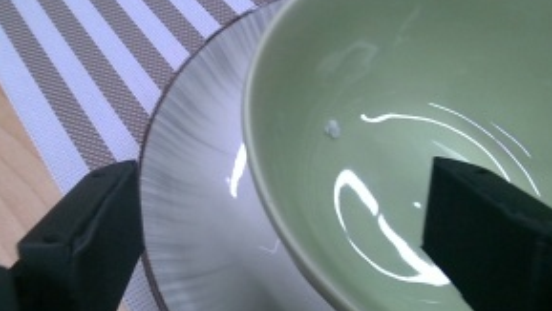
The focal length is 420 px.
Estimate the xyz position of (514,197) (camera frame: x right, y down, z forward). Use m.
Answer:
(0.043, 0.008, 0.078)

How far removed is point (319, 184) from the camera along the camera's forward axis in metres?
0.159

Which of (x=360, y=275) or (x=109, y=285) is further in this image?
(x=360, y=275)

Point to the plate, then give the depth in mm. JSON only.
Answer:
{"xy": [211, 241], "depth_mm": 147}

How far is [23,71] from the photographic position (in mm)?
195

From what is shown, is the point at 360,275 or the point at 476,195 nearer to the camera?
the point at 476,195

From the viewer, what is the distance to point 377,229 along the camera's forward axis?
0.159m

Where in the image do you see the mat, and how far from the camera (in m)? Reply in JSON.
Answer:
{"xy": [83, 50], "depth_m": 0.202}

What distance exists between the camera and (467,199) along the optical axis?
0.084 metres

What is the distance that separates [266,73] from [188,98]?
0.055 metres

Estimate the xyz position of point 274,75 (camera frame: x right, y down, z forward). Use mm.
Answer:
(-1, -23, 120)

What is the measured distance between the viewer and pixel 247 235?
0.510 ft

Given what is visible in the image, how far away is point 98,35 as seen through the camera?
20.7 centimetres

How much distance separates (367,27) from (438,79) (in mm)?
37

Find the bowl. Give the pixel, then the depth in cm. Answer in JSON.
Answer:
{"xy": [459, 117], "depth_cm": 16.7}

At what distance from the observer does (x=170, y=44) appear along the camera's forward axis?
0.205 meters

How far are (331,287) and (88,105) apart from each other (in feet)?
0.498

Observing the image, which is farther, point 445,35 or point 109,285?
point 445,35

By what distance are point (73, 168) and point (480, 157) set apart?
0.544ft

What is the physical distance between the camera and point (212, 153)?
0.165 meters
